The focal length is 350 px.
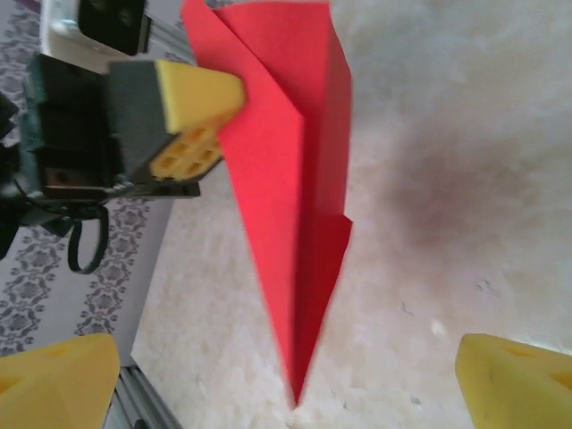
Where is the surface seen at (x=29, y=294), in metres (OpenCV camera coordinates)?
(-0.465, 0.138, 0.627)

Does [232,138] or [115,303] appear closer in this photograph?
[232,138]

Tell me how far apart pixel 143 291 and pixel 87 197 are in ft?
1.997

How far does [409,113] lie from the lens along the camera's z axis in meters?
0.279

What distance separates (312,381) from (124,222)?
22.88 inches

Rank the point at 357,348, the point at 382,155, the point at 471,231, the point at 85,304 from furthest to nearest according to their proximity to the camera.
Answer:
1. the point at 85,304
2. the point at 382,155
3. the point at 357,348
4. the point at 471,231

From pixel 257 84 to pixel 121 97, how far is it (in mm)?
62

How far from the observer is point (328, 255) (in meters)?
0.163

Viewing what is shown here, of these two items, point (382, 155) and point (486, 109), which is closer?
point (486, 109)

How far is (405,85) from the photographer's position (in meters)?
0.293

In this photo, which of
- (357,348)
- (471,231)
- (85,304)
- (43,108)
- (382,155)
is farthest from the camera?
(85,304)

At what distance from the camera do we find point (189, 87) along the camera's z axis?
0.142m

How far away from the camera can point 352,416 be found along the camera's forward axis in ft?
0.783

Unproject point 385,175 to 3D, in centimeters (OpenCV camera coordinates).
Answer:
(7.9, -3.4, 28.1)

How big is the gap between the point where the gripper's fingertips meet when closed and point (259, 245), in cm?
6.1

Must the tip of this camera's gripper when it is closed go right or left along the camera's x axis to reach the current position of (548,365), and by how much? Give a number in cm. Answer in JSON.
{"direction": "right", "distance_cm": 5.3}

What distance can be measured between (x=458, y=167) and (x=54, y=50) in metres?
0.243

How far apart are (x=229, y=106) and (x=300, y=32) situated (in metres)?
0.042

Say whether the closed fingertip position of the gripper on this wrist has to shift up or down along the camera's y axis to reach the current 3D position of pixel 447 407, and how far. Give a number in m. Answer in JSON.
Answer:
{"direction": "down", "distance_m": 0.070}

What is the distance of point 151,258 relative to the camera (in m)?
0.739

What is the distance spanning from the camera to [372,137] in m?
0.306

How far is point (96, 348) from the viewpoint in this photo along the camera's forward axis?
0.084 metres

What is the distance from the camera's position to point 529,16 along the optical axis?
222 millimetres

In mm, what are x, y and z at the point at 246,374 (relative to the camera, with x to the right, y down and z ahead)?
(-40, 158, 352)

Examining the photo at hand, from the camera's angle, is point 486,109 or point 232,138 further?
point 486,109

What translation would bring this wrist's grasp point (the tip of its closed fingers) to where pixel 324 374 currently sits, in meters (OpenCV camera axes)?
(0.029, 0.086, 0.177)

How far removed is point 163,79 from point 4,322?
26.93 inches
